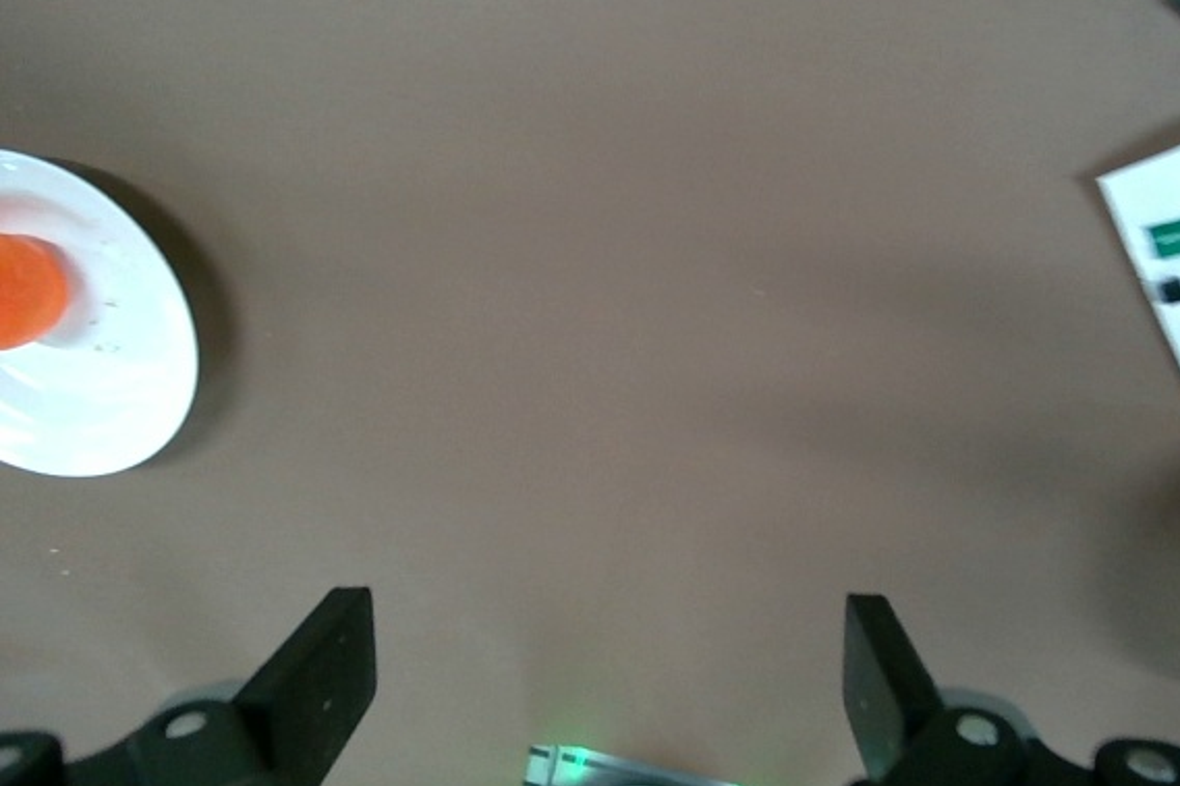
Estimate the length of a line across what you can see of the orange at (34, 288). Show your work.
Physical span: about 6.3 cm
Endpoints: (34, 239), (34, 339)
Span in the image = 339 - 239 = 100 px
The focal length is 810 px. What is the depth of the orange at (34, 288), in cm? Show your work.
Depth = focal length * physical span / span in the image = 810 * 6.3 / 100 = 51.0 cm
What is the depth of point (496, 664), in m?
0.623
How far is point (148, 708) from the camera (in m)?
0.667
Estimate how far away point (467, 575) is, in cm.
59.6
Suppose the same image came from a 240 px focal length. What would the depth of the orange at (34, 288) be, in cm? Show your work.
Depth = focal length * physical span / span in the image = 240 * 6.3 / 100 = 15.1 cm
